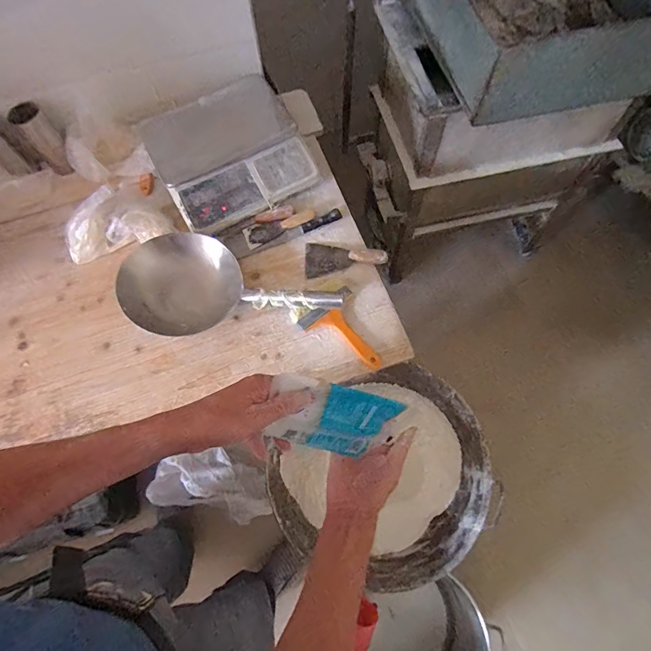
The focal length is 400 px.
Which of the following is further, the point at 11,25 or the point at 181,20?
the point at 181,20

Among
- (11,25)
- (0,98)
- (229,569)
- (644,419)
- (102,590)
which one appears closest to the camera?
(102,590)

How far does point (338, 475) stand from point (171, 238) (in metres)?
0.580

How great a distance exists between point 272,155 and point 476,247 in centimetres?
112.1

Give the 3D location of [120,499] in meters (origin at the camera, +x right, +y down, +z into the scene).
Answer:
(-0.602, 0.511, 1.178)

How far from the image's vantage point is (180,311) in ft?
2.617

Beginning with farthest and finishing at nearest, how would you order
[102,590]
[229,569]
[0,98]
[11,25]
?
1. [229,569]
2. [0,98]
3. [11,25]
4. [102,590]

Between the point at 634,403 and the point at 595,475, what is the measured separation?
0.339 meters

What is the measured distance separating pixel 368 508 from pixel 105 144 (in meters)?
1.006

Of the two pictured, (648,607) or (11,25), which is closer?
(11,25)

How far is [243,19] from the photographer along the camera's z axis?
0.900 metres

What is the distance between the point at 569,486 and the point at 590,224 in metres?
1.148

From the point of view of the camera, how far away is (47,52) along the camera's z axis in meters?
0.840

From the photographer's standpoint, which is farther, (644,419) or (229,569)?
(644,419)

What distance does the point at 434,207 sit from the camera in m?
1.299

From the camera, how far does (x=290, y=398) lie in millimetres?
422

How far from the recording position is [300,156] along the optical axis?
89.9 cm

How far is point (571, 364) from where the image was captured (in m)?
1.770

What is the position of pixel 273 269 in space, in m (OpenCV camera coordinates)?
(-0.112, -0.120, 0.863)

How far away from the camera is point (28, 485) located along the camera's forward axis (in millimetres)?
358

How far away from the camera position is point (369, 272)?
848 millimetres

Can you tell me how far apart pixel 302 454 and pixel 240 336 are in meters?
0.351

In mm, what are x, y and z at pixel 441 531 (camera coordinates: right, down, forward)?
(265, 468, 914)
